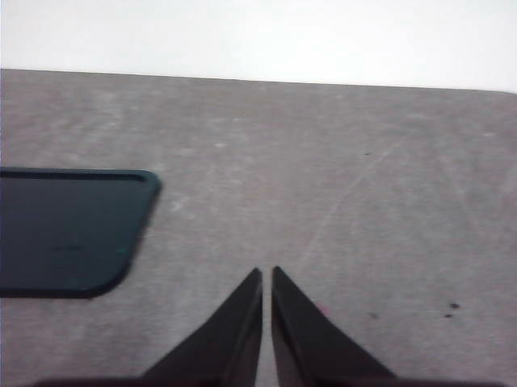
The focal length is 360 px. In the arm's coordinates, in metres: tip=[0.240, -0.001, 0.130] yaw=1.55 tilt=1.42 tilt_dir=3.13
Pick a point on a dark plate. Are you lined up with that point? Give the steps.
Dark plate: pixel (64, 234)
Going straight down, the gripper lands: below the picture
Offset right in the picture ≈ -0.168 m
Offset up in the picture ≈ 0.152 m
Picture right, in the arm's axes = (cos(yaw), sin(yaw)) = (cos(1.55), sin(1.55)) = (0.021, 1.000)
Picture up, in the arm's axes = (-sin(yaw), cos(yaw)) = (-1.000, 0.021)
Move = offset right × picture right + offset up × picture up = -0.168 × (0.021, 1.000) + 0.152 × (-1.000, 0.021) = (-0.156, -0.165) m
Target = tip + move = (0.240, -0.001) + (-0.156, -0.165) = (0.084, -0.166) m
Distance to move = √((-0.156)² + (-0.165)²) = 0.227 m
Lined up (within 0.02 m)? 0.227 ≥ 0.02, so no
